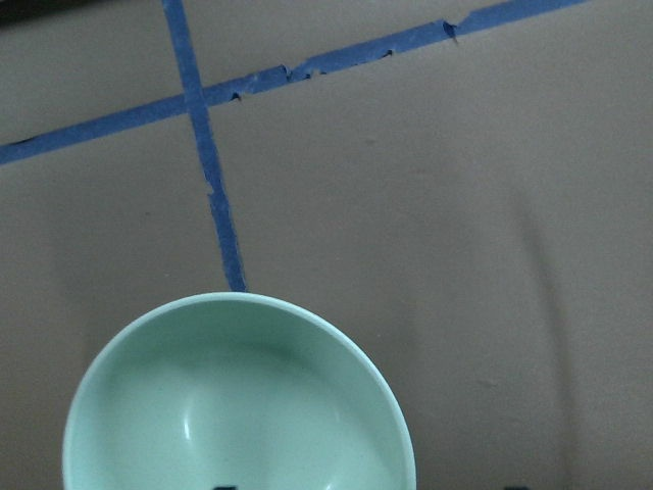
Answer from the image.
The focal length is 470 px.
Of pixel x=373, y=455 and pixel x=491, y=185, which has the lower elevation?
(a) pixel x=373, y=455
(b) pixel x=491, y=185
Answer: (b) pixel x=491, y=185
